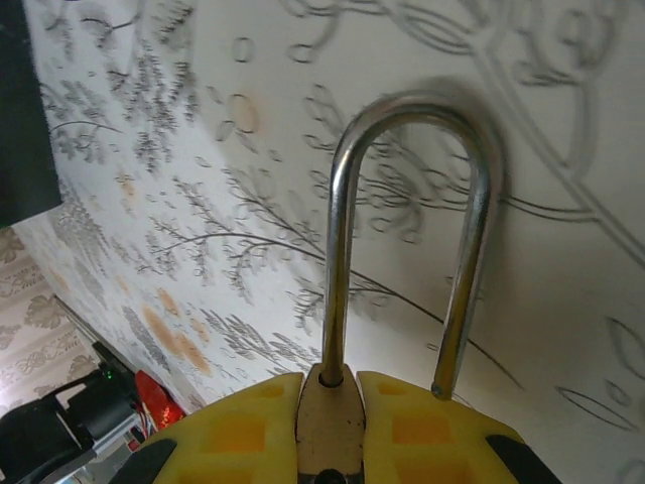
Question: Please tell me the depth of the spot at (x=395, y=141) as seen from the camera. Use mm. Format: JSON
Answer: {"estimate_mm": 64}

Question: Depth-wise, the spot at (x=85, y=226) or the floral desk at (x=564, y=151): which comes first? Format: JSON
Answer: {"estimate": "floral desk at (x=564, y=151)"}

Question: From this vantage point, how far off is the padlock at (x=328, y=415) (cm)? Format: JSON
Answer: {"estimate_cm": 7.3}

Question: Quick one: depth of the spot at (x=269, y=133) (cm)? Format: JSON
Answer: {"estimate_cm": 8.4}

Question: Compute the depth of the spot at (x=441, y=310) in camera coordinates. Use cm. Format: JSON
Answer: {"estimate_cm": 7.6}

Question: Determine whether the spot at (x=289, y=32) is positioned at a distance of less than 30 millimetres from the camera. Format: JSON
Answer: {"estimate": false}

